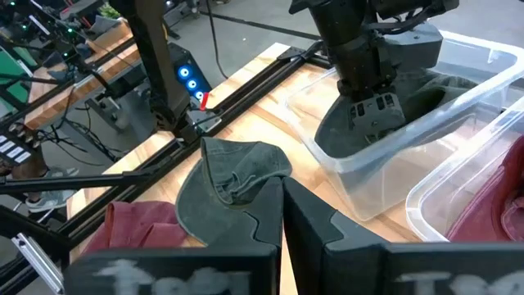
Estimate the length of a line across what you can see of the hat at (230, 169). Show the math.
Real span ≈ 20.6 cm
Opposite edges: (178, 216), (261, 143)
Span in pixels = √((261 - 178)² + (216 - 143)²) = 111 px
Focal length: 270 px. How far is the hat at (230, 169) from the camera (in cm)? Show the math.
Depth = focal length × real span / span in pixels = 270 × 20.6 / 111 = 50.1 cm
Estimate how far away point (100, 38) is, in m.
1.59
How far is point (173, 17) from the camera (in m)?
4.58
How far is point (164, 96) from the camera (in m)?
0.52
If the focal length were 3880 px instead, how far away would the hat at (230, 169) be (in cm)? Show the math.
Depth = focal length × real span / span in pixels = 3880 × 20.6 / 111 = 720.1 cm
